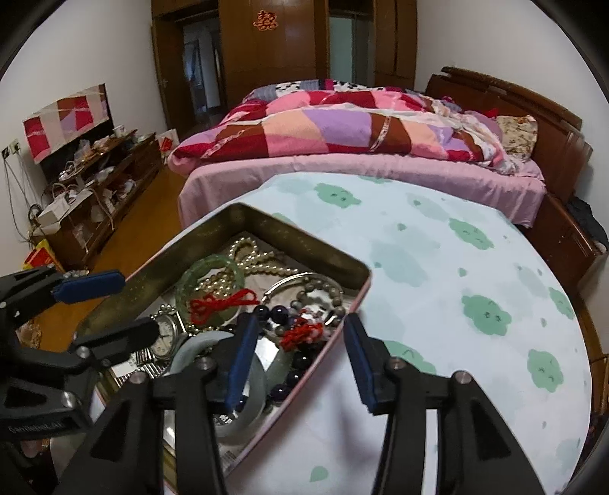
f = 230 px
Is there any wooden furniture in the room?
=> Yes, there is.
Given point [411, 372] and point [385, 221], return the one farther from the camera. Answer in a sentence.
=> Of point [411, 372] and point [385, 221], the one sitting further away is point [385, 221].
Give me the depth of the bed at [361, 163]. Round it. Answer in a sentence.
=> In this image, the depth of the bed at [361, 163] is roughly 0.75 m.
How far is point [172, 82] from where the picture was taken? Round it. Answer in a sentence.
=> The distance between the lens and point [172, 82] is 2.24 m.
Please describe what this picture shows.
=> Black gripper fingers are near an open tin of jewelry at a table with a leaf-patterned cover, in a bedroom with a bed behind.
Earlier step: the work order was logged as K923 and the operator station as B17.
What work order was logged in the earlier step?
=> The work order was logged as K923.
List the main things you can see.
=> Gripper fingers, tin, bracelets, beads, watch, patterned cover, bed, quilt, pillow, wooden cabinets, television
